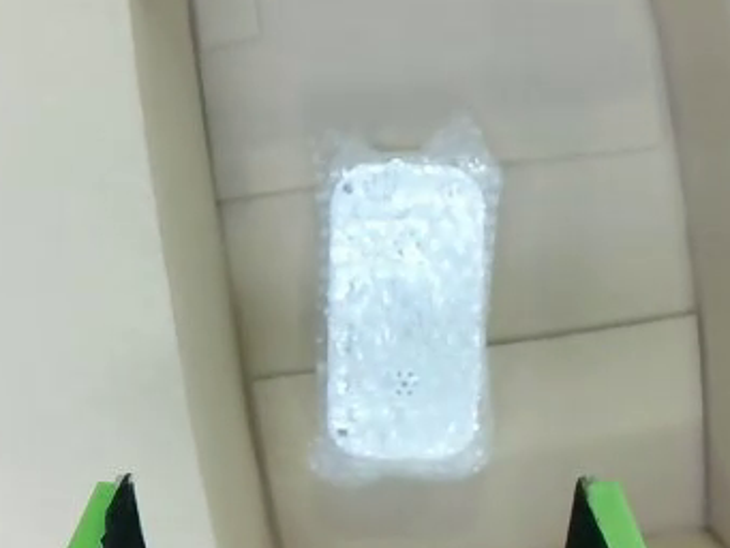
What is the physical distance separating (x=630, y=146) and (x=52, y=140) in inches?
11.28

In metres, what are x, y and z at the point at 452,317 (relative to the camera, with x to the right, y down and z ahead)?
(0.040, 0.020, 0.352)

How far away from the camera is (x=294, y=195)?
0.402 m

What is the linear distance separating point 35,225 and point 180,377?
0.086 metres

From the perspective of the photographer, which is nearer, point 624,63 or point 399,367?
point 399,367

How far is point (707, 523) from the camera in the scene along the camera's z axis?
40.9cm

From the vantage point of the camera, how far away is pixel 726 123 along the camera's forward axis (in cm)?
32.7

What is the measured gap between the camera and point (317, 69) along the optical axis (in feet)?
1.302

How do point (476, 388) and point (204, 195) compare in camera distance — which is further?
point (204, 195)

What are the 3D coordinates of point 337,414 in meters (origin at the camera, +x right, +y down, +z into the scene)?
(-0.013, 0.065, 0.356)

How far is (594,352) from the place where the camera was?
40.4 cm

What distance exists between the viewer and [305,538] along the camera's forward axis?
0.417 metres

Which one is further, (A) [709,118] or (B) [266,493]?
(B) [266,493]

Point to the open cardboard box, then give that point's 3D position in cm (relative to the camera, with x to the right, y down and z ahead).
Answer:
(13, 279), at (-14.3, 0.2, 29.5)

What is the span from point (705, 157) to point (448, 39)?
14.5cm

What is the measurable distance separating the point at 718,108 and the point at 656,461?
7.72 inches

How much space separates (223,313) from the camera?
1.264 feet

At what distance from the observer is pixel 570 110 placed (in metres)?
0.394
